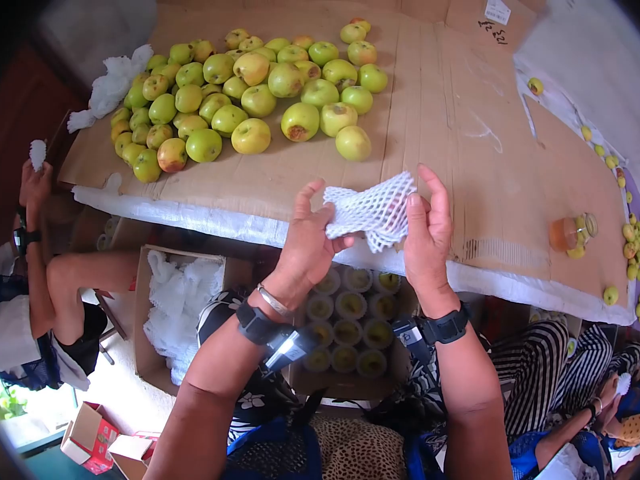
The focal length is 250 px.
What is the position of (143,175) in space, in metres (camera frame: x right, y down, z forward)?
(-0.324, -0.119, 0.351)

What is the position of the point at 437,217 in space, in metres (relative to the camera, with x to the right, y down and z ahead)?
(0.125, -0.025, 0.242)

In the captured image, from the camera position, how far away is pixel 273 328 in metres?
0.261

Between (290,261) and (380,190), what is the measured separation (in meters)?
0.126

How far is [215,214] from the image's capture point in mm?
376

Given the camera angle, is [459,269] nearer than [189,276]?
Yes

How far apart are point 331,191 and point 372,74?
273 millimetres

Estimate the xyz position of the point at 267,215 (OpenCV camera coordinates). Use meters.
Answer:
(-0.080, -0.038, 0.369)

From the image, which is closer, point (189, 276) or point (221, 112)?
point (221, 112)

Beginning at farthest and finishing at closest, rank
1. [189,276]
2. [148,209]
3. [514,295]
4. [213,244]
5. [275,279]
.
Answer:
[213,244]
[189,276]
[148,209]
[514,295]
[275,279]

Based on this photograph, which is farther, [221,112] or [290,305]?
[221,112]

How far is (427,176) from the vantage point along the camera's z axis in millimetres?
247

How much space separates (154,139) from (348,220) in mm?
403

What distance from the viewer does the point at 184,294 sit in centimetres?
54.4

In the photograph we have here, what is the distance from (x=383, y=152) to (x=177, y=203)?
1.213 feet

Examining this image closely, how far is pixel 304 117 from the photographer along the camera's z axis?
341mm

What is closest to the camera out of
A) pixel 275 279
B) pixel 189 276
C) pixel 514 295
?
pixel 275 279

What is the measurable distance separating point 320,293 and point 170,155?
495mm

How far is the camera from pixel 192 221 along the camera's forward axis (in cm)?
37.7

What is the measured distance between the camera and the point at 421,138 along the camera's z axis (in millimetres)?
401

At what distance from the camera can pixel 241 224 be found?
374 mm

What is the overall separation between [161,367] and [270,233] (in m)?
0.663

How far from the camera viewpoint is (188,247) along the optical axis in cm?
75.6
